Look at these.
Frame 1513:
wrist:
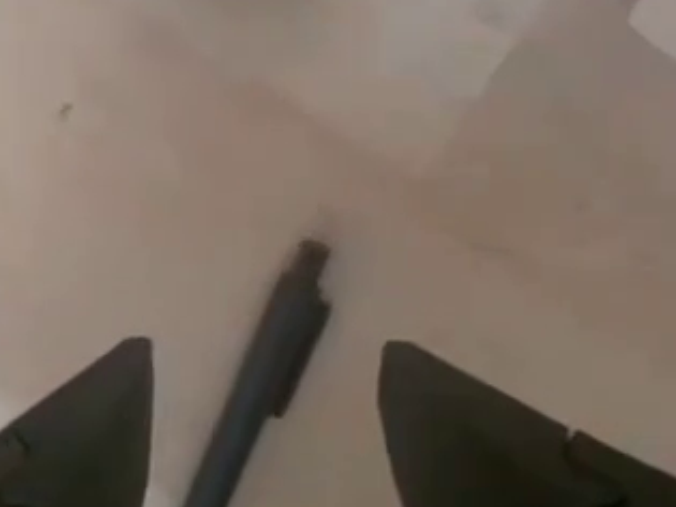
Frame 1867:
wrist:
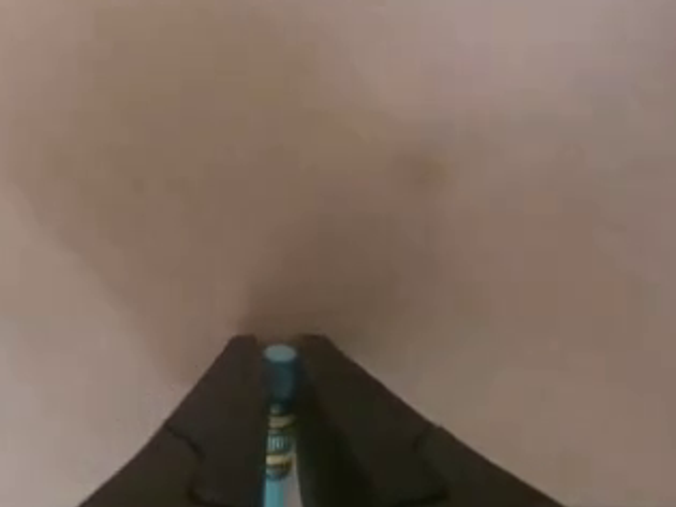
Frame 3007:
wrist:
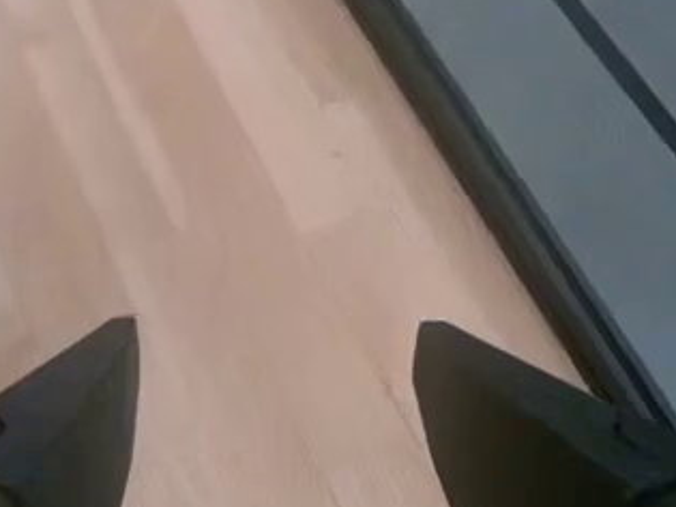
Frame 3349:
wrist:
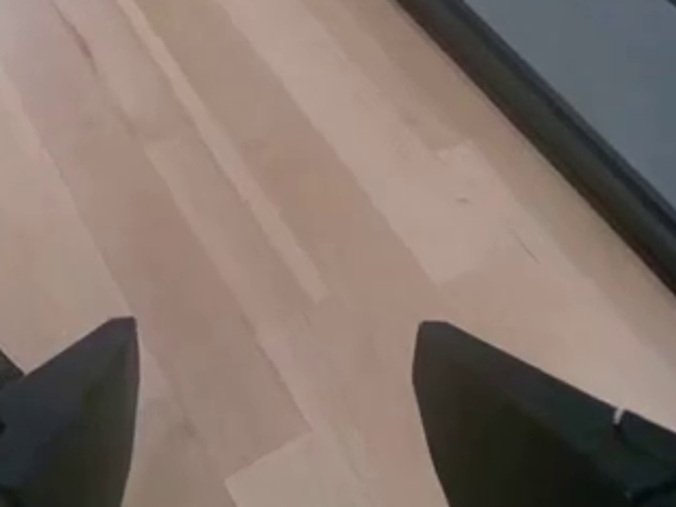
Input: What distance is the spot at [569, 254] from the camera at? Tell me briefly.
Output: About 15.2 inches.
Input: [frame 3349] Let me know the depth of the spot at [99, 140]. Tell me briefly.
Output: About 15.3 inches.
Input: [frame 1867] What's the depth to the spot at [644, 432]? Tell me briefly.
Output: The spot at [644, 432] sits about 4.6 inches away.
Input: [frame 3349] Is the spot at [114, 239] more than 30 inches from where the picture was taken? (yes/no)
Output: No
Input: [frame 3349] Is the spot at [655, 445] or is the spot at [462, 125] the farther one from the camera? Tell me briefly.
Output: The spot at [462, 125] is more distant.
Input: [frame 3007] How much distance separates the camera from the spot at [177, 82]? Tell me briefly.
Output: 14.7 inches or so.
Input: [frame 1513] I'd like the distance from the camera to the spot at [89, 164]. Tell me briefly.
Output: That's 5.5 inches.
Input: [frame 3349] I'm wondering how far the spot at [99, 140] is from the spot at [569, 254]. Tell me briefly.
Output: The distance is about 10.4 inches.
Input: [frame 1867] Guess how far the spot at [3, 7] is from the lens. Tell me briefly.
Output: About 3.6 inches from the camera.
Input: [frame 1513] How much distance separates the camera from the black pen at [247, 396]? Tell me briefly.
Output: Depth: 5.9 inches.
